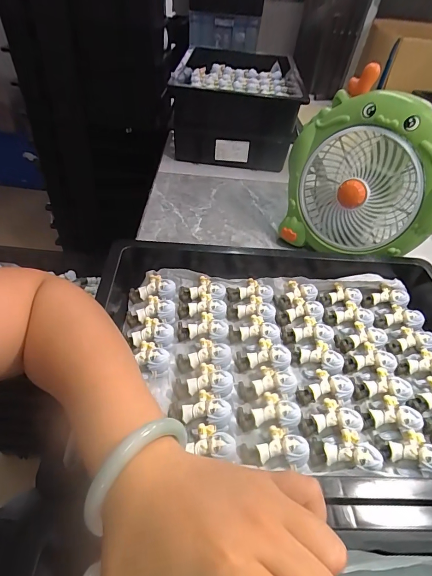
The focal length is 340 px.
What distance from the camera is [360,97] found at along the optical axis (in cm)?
47.7

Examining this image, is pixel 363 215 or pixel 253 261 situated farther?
pixel 363 215

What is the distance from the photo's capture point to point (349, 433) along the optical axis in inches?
12.84

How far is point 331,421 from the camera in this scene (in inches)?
13.48

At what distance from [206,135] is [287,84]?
29.0 cm

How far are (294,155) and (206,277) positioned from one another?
26.5cm

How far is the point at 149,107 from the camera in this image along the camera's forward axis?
1124mm

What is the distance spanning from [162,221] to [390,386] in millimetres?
475

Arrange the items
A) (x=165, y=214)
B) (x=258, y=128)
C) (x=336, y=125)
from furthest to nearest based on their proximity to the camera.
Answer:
(x=258, y=128) → (x=165, y=214) → (x=336, y=125)

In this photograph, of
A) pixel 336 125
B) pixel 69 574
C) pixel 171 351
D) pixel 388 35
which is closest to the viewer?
pixel 69 574

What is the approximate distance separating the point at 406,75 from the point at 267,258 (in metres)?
0.832

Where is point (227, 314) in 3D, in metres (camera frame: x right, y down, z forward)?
(0.016, 0.035, 0.451)

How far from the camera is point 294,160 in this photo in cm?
56.7

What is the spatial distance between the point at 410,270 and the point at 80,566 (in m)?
0.502

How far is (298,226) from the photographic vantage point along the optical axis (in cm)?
60.4

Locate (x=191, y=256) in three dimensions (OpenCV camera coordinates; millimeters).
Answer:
(-37, -47, 506)

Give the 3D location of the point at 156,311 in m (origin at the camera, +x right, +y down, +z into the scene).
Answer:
(-0.076, 0.031, 0.425)

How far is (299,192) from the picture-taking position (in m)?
0.575

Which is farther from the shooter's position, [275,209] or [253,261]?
[275,209]

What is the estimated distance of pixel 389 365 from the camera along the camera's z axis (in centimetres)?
39.6

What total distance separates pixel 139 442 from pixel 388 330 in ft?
1.304

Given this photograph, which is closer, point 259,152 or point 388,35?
point 259,152

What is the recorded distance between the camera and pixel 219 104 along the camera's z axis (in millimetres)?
722
